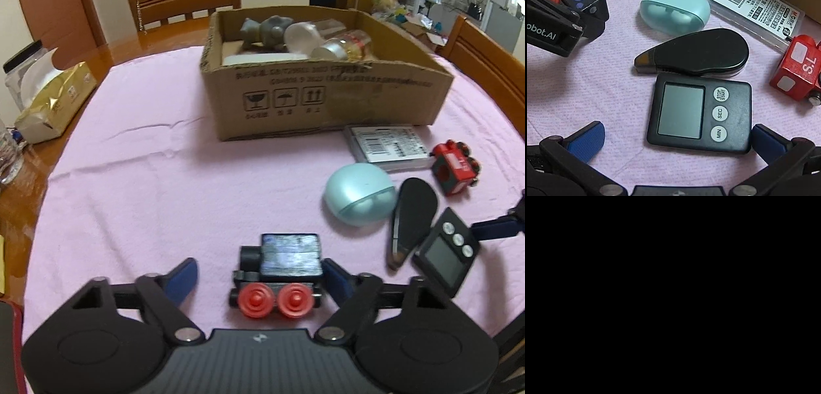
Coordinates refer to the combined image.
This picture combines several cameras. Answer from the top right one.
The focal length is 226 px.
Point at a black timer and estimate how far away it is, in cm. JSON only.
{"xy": [700, 113], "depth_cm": 14.7}
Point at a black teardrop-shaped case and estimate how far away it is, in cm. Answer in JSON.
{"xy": [698, 53], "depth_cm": 16.3}
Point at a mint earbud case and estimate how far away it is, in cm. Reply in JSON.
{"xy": [675, 11], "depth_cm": 17.2}
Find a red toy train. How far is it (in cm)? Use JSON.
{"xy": [804, 71], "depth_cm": 14.1}
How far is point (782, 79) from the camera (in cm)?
15.1
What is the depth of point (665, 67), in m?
0.161
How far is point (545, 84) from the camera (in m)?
0.162
